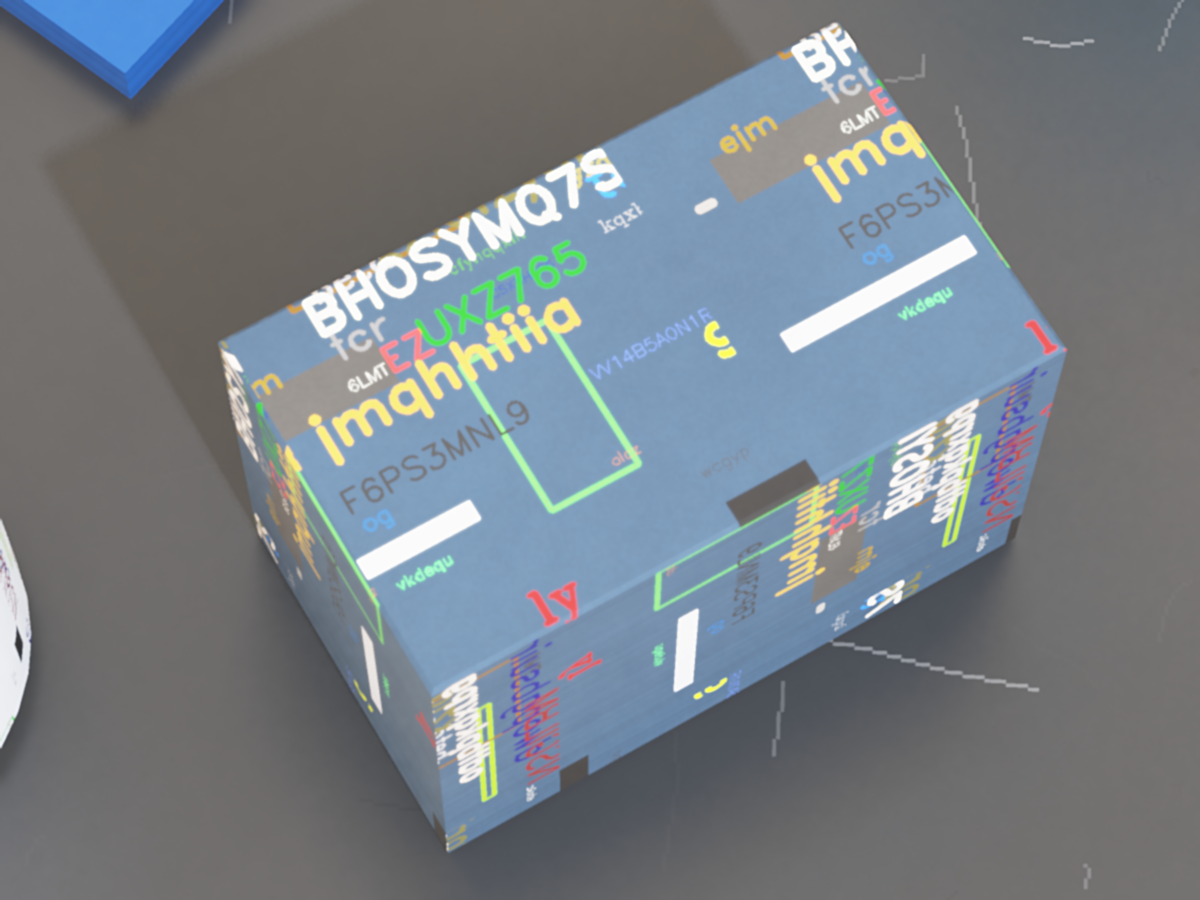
[INFO] the box located at [642, 430] camera range: 58.5 centimeters.
[INFO] point [426, 512] camera distance: 57.9 centimeters.
[INFO] point [624, 378] depth: 58.8 centimeters.
[INFO] point [929, 799] z-depth: 64.4 centimeters.
[INFO] straight-line distance point [929, 799] to the box located at [642, 430]: 9.8 centimeters.
